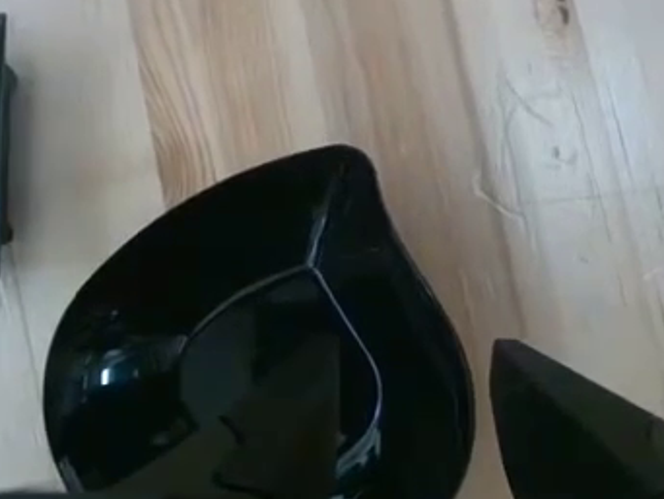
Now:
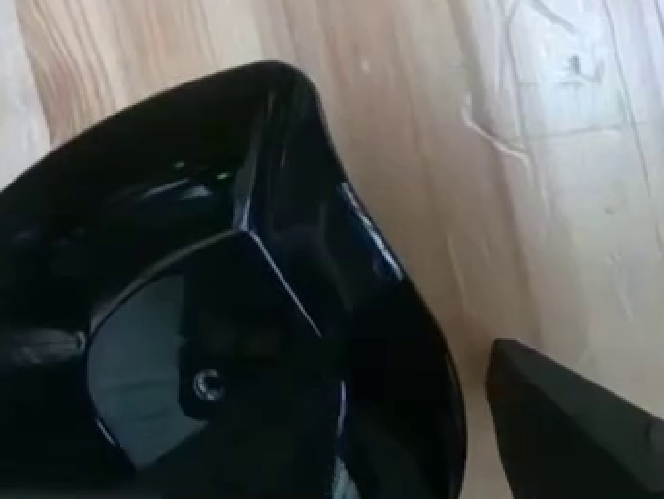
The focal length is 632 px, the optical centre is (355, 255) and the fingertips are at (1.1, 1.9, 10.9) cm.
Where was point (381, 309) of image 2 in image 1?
[413, 331]
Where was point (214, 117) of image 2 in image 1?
[295, 185]
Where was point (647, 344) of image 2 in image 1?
[612, 361]
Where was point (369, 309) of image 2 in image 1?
[403, 331]
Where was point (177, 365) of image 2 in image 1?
[251, 370]
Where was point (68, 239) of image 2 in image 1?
[178, 272]
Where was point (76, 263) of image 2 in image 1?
[182, 289]
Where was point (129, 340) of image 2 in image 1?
[215, 348]
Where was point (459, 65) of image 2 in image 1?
[471, 150]
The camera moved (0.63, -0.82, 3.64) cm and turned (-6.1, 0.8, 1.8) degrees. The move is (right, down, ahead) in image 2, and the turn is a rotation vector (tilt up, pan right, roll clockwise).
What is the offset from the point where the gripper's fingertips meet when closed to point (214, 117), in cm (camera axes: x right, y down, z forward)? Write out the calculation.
Same point in image 1: (295, 185)
Lens distortion: small
Without the rotation = (295, 185) rotated by (6.1, -0.8, -1.8) degrees = (282, 118)
Disparity in x = 282 - 214 = 68 px
Pixels from centre = 282 - 355 = -73 px
Depth = (focal length * move right - pixels from centre * move ahead) / disparity = (632 * 0.63 - (-73) * 3.64) / 68 = (398.16 - (-265.72)) / 68 = 663.88 / 68 = 9.8 cm
Right of the camera = (x - centre x) * depth / focal length = (214 - 355) * 9.8 / 632 = -2.2 cm
Down from the camera = (y - centre y) * depth / focal length = (117 - 255) * 9.8 / 632 = -2.1 cm
From the fingertips = (right, down, depth) - fingertips = (-2.2, -2.1, 9.8) - (1.1, 1.9, 10.9) = (-3.3, -4.0, -1.1) cm
Would the fingertips close on that exact spot? no
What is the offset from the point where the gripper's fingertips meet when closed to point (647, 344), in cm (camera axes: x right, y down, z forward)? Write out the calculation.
Same point in image 1: (612, 361)
Lens distortion: small
Without the rotation = (612, 361) rotated by (6.1, -0.8, -1.8) degrees = (601, 285)
Disparity in y = 285 - 344 = -59 px
Pixels from centre = 285 - 255 = 30 px
Depth = (focal length * move down - pixels from centre * move ahead) / disparity = (632 * (-0.82) - 30 * 3.64) / (-59) = (-518.24 - 109.2) / (-59) = -627.44 / (-59) = 10.6 cm
Right of the camera = (x - centre x) * depth / focal length = (647 - 355) * 10.6 / 632 = 4.9 cm
Down from the camera = (y - centre y) * depth / focal length = (344 - 255) * 10.6 / 632 = 1.5 cm
From the fingertips = (right, down, depth) - fingertips = (4.9, 1.5, 10.6) - (1.1, 1.9, 10.9) = (3.8, -0.4, -0.3) cm
Would the fingertips close on that exact spot? maybe
